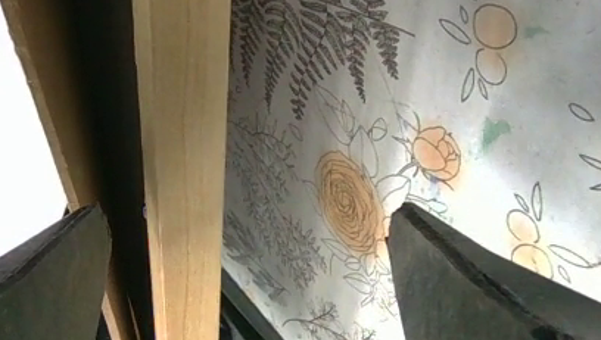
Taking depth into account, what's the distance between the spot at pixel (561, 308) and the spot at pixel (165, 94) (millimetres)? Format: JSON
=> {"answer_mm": 77}
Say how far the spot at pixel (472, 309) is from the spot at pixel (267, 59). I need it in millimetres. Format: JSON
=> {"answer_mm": 174}
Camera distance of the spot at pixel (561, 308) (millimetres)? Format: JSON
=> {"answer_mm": 87}
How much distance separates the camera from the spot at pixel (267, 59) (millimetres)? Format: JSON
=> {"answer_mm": 251}
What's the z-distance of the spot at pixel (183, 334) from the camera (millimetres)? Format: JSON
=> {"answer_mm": 177}
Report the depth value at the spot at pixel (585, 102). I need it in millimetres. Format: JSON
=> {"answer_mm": 139}
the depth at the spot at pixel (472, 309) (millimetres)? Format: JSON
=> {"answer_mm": 94}
